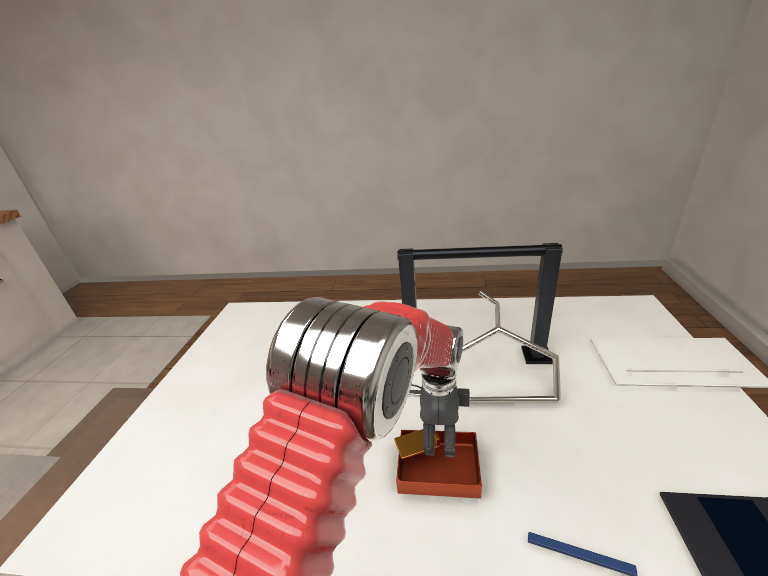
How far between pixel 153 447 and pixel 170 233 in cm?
288.9

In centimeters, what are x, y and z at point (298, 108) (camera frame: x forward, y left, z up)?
(264.4, 60.6, 127.2)

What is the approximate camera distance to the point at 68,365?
244.1 cm

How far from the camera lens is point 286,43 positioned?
244.9 cm

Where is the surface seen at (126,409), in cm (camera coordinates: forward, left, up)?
(202.3, 139.6, -65.9)

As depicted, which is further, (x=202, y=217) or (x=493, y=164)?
(x=202, y=217)

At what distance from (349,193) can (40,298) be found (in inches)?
91.88

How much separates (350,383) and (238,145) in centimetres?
301.8

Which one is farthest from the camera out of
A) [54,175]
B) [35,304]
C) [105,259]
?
[105,259]

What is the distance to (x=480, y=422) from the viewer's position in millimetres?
857

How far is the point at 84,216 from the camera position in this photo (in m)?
3.311

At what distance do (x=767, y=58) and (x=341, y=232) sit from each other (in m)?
2.704

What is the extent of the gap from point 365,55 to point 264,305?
1915 millimetres

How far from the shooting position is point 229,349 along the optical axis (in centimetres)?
118.7

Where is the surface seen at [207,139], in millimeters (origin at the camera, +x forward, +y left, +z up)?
(2832, 1340, 1127)

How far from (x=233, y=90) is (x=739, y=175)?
321.0 cm

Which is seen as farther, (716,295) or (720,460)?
(716,295)

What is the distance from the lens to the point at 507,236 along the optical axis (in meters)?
2.946

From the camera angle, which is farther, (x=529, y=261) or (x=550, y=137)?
(x=529, y=261)

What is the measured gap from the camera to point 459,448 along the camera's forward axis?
802mm

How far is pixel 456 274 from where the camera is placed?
3011mm

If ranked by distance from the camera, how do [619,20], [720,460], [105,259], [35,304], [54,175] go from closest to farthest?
[720,460] → [619,20] → [35,304] → [54,175] → [105,259]

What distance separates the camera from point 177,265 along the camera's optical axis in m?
3.465
